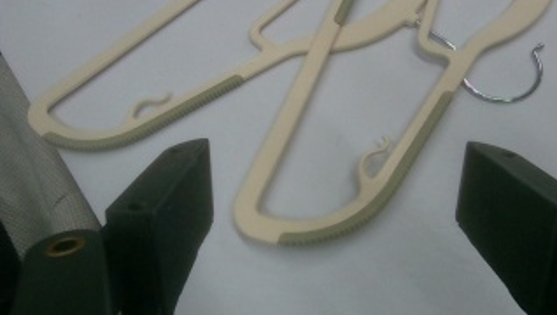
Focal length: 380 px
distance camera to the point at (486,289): 6.7 in.
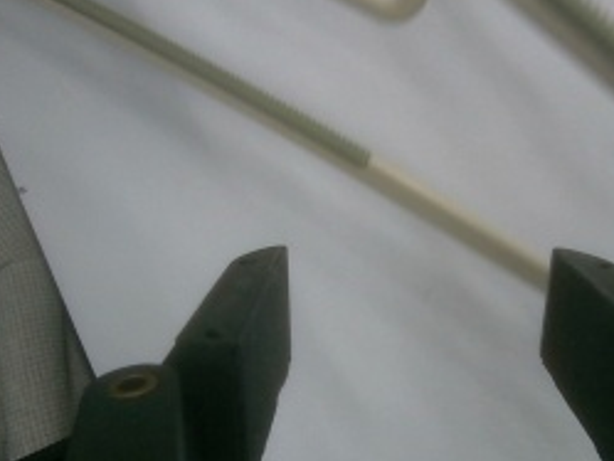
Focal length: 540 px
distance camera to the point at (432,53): 9.8 in.
